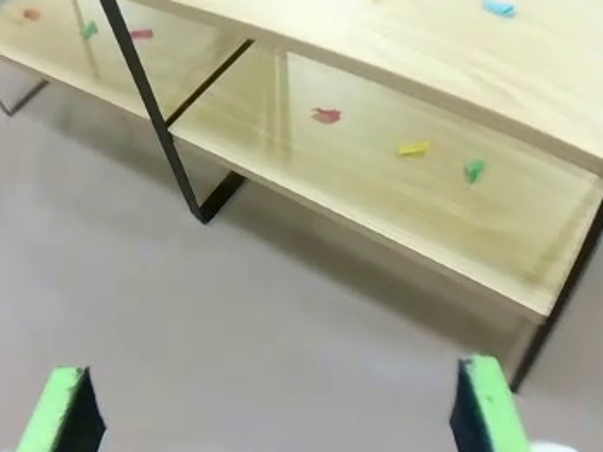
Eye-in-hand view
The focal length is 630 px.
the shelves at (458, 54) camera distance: 37 cm.
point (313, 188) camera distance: 54 cm.
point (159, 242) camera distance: 73 cm.
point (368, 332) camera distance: 64 cm.
